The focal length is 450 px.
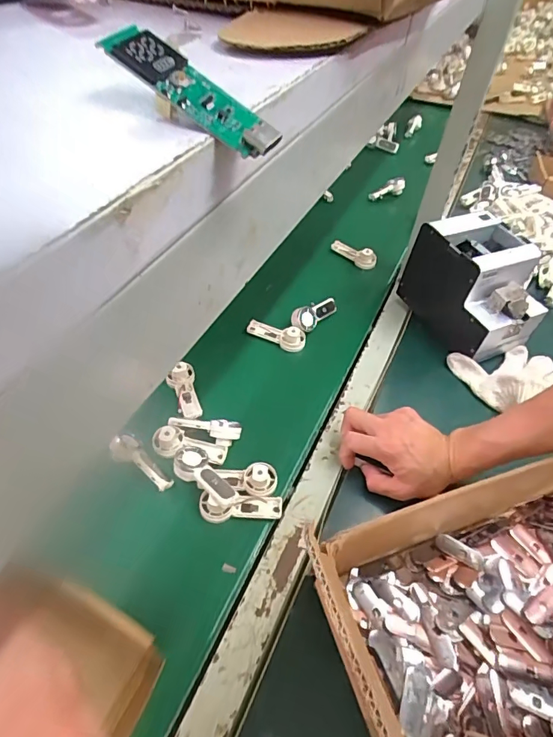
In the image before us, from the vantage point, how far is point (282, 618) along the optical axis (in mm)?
450

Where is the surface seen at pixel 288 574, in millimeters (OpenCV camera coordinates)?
(13, 218, 478)

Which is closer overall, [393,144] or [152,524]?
[152,524]

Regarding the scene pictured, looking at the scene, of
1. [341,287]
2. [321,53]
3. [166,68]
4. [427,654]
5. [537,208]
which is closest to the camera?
[166,68]

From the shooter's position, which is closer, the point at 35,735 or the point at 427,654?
the point at 35,735

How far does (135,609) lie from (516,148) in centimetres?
150.2

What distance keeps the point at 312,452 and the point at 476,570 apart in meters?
0.22

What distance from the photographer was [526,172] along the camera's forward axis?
1230 mm

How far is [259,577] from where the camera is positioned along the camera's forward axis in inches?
18.70

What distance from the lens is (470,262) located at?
2.066 ft

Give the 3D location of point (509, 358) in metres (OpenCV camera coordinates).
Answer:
(0.363, -0.015, 0.703)

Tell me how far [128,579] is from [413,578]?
0.29m

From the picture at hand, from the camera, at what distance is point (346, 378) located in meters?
0.67

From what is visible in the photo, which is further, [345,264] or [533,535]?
[345,264]

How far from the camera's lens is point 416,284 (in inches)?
28.83

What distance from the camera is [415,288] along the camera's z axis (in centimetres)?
73.7

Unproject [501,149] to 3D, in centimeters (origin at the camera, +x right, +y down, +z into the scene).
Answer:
(64.5, -62.6, 129.1)

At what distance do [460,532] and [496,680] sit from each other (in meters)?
0.13

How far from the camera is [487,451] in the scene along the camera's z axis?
1.582 ft

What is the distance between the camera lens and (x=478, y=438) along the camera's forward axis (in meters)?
0.50

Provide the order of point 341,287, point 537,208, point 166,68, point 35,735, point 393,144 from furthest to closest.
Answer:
point 393,144, point 537,208, point 341,287, point 35,735, point 166,68

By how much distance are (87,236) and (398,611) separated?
0.45m

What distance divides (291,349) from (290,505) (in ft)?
0.84
